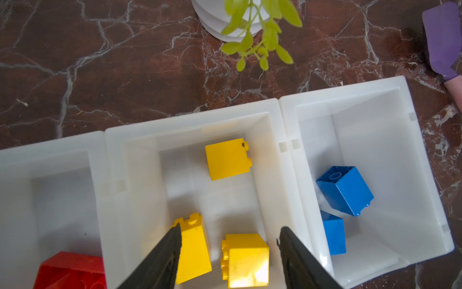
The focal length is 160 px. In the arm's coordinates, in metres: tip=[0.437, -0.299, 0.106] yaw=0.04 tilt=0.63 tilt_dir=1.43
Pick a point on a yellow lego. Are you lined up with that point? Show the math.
Yellow lego: pixel (244, 248)
Going straight down, the gripper lands at: (217, 205)
Offset right in the image ≈ 0.024 m
Offset up in the image ≈ -0.032 m
Image right, in the arm's axes = (cos(yaw), sin(yaw)) = (cos(0.04), sin(0.04)) = (0.999, 0.040)
Image up, in the arm's axes = (-sin(yaw), cos(yaw)) = (-0.040, 0.999)
Move = offset right × image right + offset up × image up = 0.024 × (0.999, 0.040) + (-0.032) × (-0.040, 0.999) = (0.025, -0.031) m
Goal = tip + move = (0.437, -0.299) + (0.025, -0.031) = (0.462, -0.330) m
Distance to move = √(0.025² + (-0.031)²) = 0.040 m
Lined up (within 0.02 m)? 0.040 ≥ 0.02, so no
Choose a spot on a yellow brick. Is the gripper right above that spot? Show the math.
Yellow brick: pixel (195, 265)
Going straight down, the gripper lands at: (217, 205)
Offset right in the image ≈ -0.022 m
Offset up in the image ≈ -0.042 m
Image right, in the arm's axes = (cos(yaw), sin(yaw)) = (cos(0.04), sin(0.04)) = (0.999, 0.040)
Image up, in the arm's axes = (-sin(yaw), cos(yaw)) = (-0.040, 0.999)
Move = offset right × image right + offset up × image up = -0.022 × (0.999, 0.040) + (-0.042) × (-0.040, 0.999) = (-0.020, -0.043) m
Goal = tip + move = (0.437, -0.299) + (-0.020, -0.043) = (0.417, -0.342) m
Distance to move = √((-0.020)² + (-0.043)²) = 0.047 m
Lined up (within 0.02 m)? 0.047 ≥ 0.02, so no
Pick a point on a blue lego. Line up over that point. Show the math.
Blue lego: pixel (342, 185)
Going straight down, the gripper lands at: (217, 205)
Offset right in the image ≈ 0.130 m
Offset up in the image ≈ 0.021 m
Image right, in the arm's axes = (cos(yaw), sin(yaw)) = (cos(0.04), sin(0.04)) = (0.999, 0.040)
Image up, in the arm's axes = (-sin(yaw), cos(yaw)) = (-0.040, 0.999)
Move = offset right × image right + offset up × image up = 0.130 × (0.999, 0.040) + 0.021 × (-0.040, 0.999) = (0.129, 0.026) m
Goal = tip + move = (0.437, -0.299) + (0.129, 0.026) = (0.566, -0.273) m
Distance to move = √(0.129² + 0.026²) = 0.132 m
Already lined up (within 0.02 m)? 0.132 ≥ 0.02, so no
